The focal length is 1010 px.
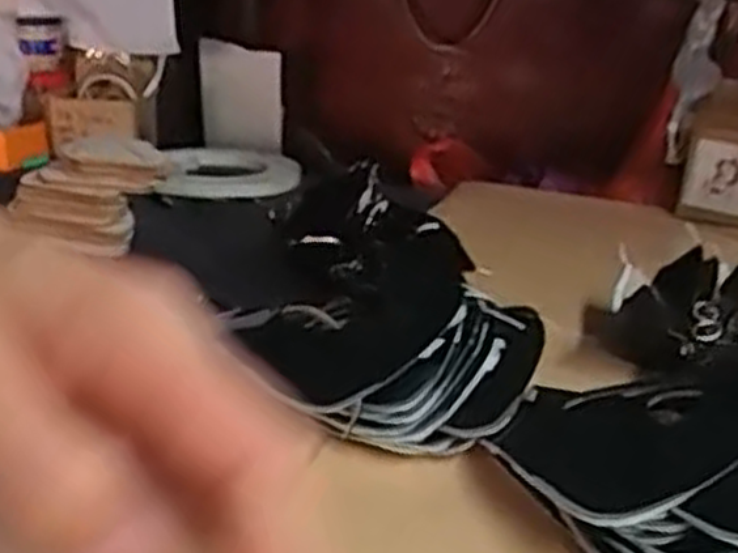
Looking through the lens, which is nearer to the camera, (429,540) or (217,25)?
(429,540)

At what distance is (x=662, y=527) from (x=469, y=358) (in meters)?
0.216

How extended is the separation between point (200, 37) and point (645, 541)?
45.93 inches

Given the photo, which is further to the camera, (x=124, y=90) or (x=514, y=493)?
(x=124, y=90)

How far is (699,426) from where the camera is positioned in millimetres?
647

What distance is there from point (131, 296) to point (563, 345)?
70.1 cm

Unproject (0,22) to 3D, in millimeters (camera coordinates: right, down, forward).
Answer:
(-543, -373, 1465)

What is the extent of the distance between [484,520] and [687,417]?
0.158 metres

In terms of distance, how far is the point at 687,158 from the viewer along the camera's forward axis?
1.226m

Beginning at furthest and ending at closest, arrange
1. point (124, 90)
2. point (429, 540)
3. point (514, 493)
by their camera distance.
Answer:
1. point (124, 90)
2. point (514, 493)
3. point (429, 540)

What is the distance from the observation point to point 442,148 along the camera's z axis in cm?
149.2

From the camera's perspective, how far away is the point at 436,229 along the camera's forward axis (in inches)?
34.71

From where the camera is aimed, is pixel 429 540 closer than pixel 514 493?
Yes

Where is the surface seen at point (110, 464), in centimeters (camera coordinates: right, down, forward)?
(-4.8, 3.5, 18.2)

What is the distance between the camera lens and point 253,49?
4.990 feet

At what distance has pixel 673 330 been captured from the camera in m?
0.773

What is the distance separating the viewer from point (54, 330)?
0.189 m

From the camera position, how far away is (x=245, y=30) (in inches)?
60.06

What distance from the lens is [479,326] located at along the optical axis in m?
0.739

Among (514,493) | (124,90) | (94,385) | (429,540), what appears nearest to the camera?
(94,385)

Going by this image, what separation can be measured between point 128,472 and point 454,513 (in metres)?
0.424

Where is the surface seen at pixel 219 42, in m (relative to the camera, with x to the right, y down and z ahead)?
(-0.227, -0.350, 1.526)

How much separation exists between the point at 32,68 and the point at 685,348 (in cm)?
107.0
